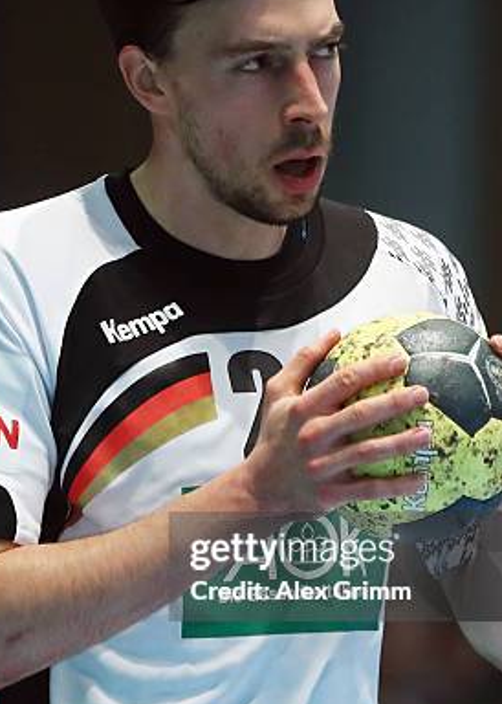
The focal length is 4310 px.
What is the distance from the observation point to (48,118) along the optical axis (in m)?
14.9

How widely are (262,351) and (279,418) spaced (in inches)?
37.4

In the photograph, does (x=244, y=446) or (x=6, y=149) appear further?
(x=6, y=149)

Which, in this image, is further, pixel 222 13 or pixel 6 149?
pixel 6 149

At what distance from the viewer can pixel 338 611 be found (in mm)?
5819

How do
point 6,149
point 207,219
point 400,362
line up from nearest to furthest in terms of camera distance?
point 400,362
point 207,219
point 6,149

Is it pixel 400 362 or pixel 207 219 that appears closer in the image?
pixel 400 362

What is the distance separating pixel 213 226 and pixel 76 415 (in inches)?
18.6

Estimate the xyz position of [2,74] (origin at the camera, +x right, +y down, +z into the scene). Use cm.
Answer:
(-86, -96, 1493)

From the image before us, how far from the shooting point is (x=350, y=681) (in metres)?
5.81

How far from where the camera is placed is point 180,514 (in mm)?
5163

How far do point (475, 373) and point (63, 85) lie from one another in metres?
9.92

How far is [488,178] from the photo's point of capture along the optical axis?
14672mm

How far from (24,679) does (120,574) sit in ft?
1.74

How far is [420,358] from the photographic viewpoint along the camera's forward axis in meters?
5.24

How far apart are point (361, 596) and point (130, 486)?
1.29 feet

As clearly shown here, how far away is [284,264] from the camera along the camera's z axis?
20.0ft

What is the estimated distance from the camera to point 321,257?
6224 millimetres

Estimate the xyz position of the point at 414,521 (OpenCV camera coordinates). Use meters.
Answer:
(0.21, 0.21, 5.41)

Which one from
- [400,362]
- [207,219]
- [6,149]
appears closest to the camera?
[400,362]

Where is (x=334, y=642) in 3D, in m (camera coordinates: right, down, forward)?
(0.11, 0.39, 5.79)

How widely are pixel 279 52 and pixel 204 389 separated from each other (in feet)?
1.53

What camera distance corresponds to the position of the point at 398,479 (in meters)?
5.05
